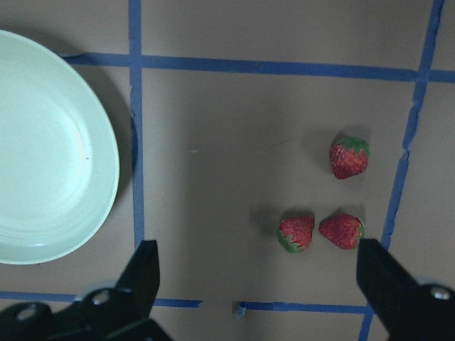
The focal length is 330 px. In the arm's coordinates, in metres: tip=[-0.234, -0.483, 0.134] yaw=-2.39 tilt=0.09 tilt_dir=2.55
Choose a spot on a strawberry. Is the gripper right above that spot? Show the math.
Strawberry: pixel (350, 154)
Spot straight below the gripper: (246, 165)
Gap right in the image ≈ 0.082 m
Gap up in the image ≈ 0.015 m
Image right, in the arm's axes = (cos(yaw), sin(yaw)) = (cos(-2.39), sin(-2.39)) = (-0.731, -0.683)
Image up, in the arm's axes = (-sin(yaw), cos(yaw)) = (0.683, -0.731)
Move = gap right × image right + gap up × image up = 0.082 × (-0.731, -0.683) + 0.015 × (0.683, -0.731) = (-0.050, -0.067) m
New position = tip + move = (-0.234, -0.483) + (-0.050, -0.067) = (-0.284, -0.550) m
Length of the move = √((-0.050)² + (-0.067)²) = 0.084 m
Lined up (within 0.02 m)? 0.084 ≥ 0.02, so no
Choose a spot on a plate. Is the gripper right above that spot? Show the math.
Plate: pixel (59, 152)
Spot straight below the gripper: (246, 165)
Gap right in the image ≈ -0.160 m
Gap up in the image ≈ 0.017 m
Image right, in the arm's axes = (cos(yaw), sin(yaw)) = (cos(-2.39), sin(-2.39)) = (-0.731, -0.683)
Image up, in the arm's axes = (-sin(yaw), cos(yaw)) = (0.683, -0.731)
Move = gap right × image right + gap up × image up = -0.160 × (-0.731, -0.683) + 0.017 × (0.683, -0.731) = (0.129, 0.097) m
New position = tip + move = (-0.234, -0.483) + (0.129, 0.097) = (-0.105, -0.386) m
Length of the move = √(0.129² + 0.097²) = 0.161 m
Lined up (within 0.02 m)? 0.161 ≥ 0.02, so no
